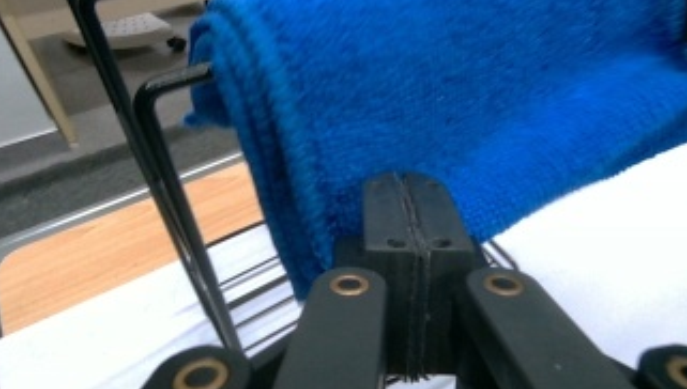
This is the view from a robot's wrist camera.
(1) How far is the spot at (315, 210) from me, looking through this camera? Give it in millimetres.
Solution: 104 mm
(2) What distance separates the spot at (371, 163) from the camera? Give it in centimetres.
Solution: 10.7 cm
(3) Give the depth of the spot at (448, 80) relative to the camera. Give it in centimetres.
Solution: 12.6 cm
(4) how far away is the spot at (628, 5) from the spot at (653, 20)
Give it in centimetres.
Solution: 1.0 cm
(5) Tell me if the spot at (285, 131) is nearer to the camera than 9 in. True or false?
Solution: true
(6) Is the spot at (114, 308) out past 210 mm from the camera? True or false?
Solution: true
